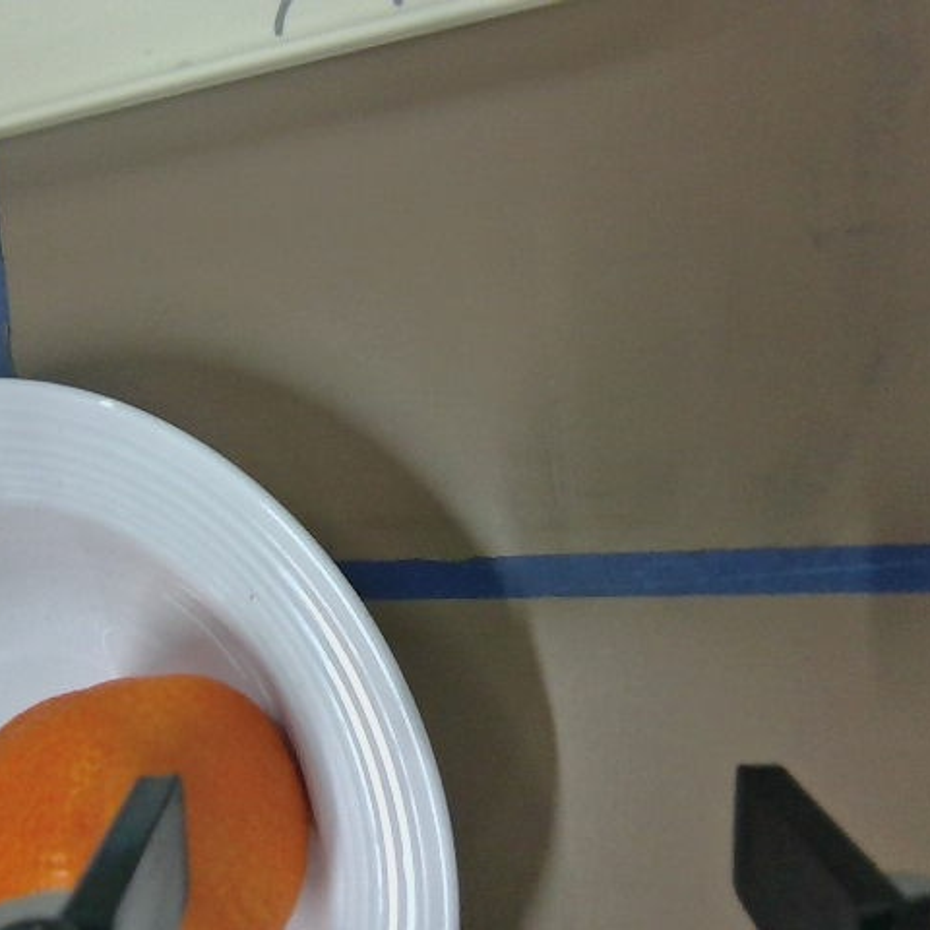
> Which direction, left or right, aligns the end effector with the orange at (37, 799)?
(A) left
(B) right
(A) left
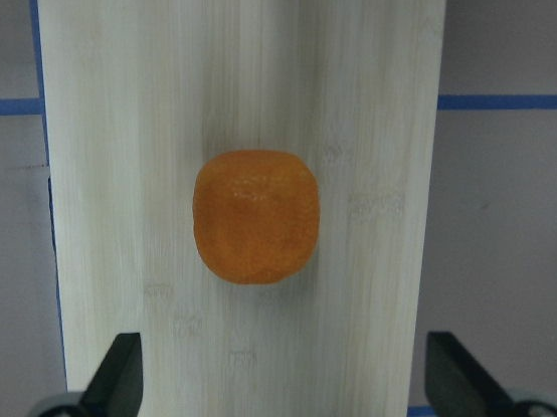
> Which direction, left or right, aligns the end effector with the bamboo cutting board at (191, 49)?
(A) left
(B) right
(A) left
